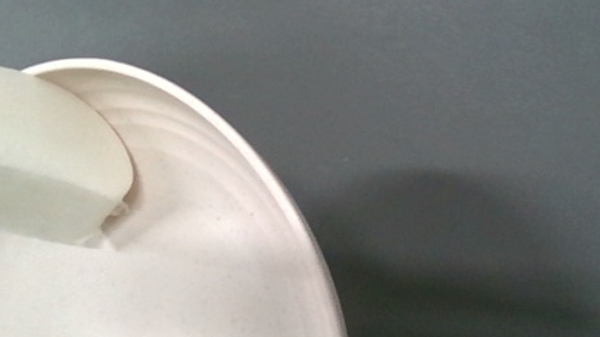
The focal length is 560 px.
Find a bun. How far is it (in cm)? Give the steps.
Position in the image: (15, 154)
Edge pixels: (2, 231), (36, 78)
Span in pixels = sqrt((36 - 2)**2 + (231 - 78)**2) = 157 px
True span ~ 4.9 cm
Distance = focal length * true span / span in pixels = 560 * 4.9 / 157 = 17.5 cm
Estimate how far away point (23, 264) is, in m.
0.214
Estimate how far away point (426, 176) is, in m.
0.260
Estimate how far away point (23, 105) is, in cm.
16.6
